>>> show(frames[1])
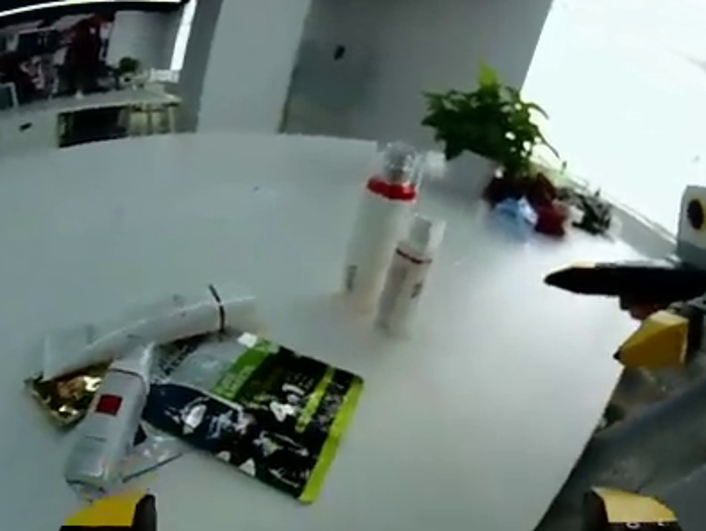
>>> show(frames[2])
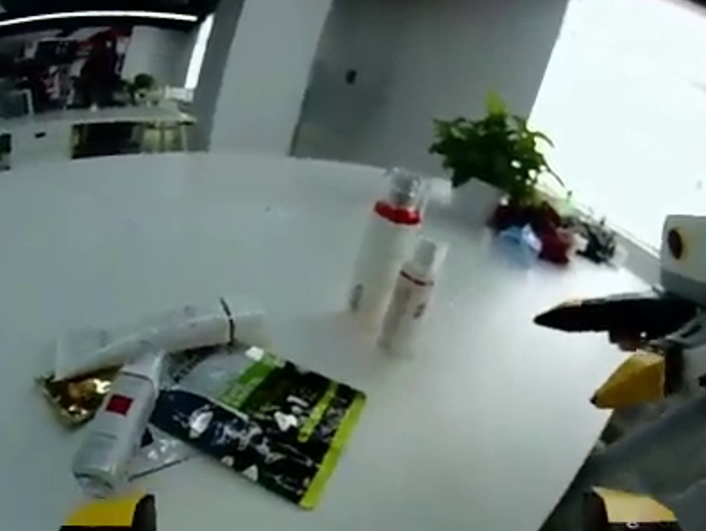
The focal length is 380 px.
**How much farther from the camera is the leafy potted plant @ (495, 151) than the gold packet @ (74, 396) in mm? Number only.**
735

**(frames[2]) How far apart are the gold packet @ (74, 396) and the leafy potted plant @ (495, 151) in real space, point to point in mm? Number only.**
1018

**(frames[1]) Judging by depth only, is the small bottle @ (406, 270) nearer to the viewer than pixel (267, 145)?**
yes

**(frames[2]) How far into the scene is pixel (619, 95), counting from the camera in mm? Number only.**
1691

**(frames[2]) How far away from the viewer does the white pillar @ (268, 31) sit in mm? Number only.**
2300

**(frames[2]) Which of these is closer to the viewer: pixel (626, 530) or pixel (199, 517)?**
pixel (626, 530)

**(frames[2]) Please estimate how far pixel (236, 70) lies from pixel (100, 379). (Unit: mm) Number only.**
2665

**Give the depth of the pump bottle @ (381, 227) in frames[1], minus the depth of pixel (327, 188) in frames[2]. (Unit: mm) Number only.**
-607

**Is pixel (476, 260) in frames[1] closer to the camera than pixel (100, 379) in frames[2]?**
no

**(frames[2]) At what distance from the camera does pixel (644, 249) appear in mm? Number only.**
1686

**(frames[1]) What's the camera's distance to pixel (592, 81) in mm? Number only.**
1741

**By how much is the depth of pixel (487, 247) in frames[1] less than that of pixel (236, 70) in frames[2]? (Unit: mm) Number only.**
1682

